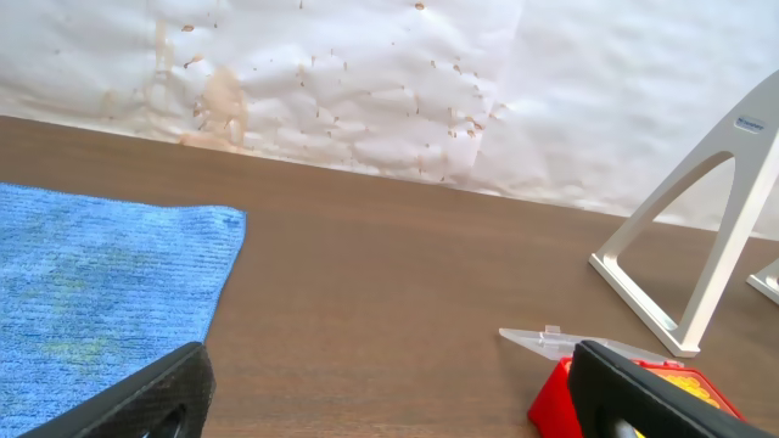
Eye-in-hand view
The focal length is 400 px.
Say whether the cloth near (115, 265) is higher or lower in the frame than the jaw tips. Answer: higher
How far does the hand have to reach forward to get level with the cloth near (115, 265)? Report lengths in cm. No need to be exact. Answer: 19
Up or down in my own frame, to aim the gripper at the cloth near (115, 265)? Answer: down
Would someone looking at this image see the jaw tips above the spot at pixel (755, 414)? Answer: yes
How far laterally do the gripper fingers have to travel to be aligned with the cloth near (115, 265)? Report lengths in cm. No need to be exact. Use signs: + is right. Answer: -24
